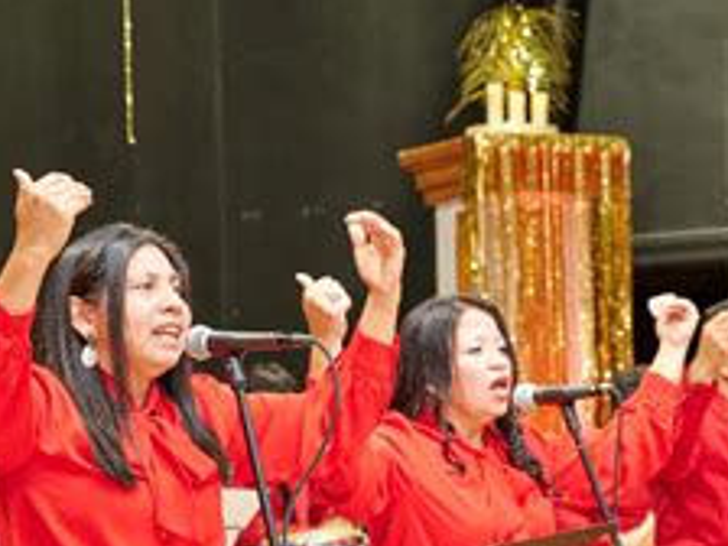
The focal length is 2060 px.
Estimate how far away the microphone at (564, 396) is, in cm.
424.2
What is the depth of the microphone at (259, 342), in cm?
342.4
